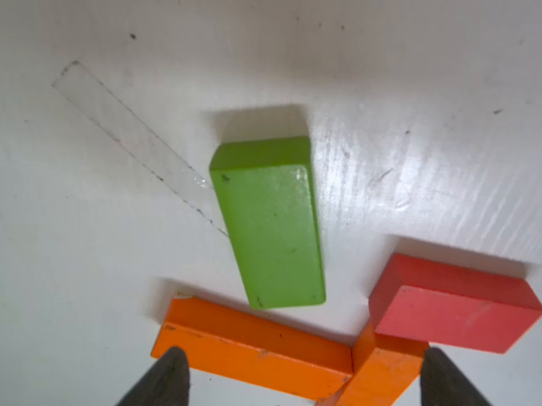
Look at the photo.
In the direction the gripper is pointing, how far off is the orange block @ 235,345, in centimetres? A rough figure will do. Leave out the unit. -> 3
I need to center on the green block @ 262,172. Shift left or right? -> left
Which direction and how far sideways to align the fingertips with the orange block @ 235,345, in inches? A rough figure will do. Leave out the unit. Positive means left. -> 1
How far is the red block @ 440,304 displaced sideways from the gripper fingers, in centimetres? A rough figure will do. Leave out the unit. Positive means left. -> -5
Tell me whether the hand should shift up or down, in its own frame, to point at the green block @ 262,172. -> up
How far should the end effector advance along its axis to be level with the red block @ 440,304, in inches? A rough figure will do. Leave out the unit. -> 1
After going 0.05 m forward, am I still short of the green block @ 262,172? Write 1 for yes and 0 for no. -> 0
